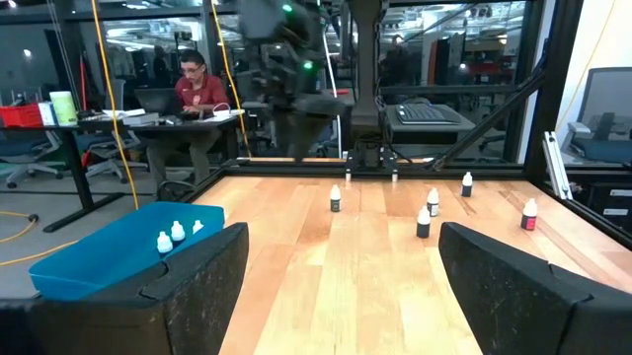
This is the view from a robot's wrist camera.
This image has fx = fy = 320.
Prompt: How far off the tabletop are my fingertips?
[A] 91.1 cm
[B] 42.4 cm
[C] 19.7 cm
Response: [C]

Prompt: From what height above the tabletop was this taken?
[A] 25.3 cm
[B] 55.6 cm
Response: [A]

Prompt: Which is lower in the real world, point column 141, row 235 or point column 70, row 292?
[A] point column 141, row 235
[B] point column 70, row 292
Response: [A]

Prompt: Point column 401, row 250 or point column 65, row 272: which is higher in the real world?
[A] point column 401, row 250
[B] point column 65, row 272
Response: [B]

